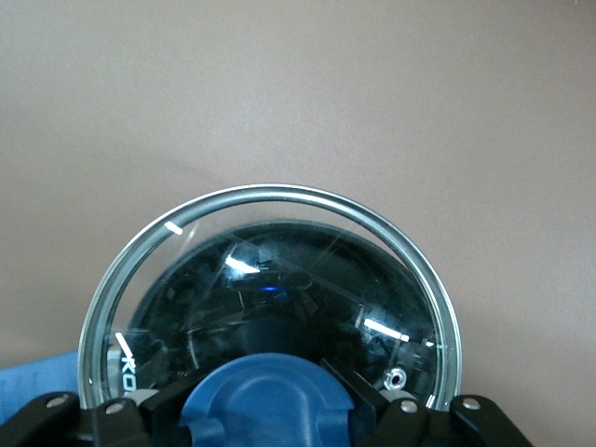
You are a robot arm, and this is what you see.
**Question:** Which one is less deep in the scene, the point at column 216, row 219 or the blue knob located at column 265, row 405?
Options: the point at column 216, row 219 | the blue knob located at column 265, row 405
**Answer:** the blue knob located at column 265, row 405

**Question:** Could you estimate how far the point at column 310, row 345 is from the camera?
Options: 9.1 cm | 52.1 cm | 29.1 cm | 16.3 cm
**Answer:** 16.3 cm

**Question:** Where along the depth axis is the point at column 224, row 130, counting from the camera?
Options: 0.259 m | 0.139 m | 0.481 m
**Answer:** 0.259 m

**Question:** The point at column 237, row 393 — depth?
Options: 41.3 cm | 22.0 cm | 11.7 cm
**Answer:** 11.7 cm

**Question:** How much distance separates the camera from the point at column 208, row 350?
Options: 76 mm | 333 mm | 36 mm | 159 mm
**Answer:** 159 mm

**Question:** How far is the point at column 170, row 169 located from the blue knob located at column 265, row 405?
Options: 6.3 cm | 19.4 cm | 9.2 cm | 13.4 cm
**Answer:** 19.4 cm

